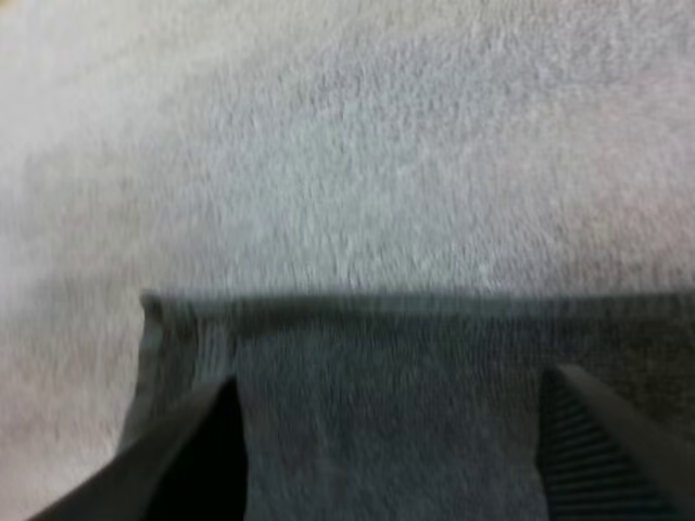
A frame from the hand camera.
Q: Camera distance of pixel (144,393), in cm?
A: Around 32.8 centimetres.
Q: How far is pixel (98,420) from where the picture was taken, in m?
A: Around 0.351 metres.
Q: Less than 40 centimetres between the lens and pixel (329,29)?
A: Yes.
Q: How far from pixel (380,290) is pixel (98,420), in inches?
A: Around 7.5 inches.
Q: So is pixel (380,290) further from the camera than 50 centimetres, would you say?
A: No.
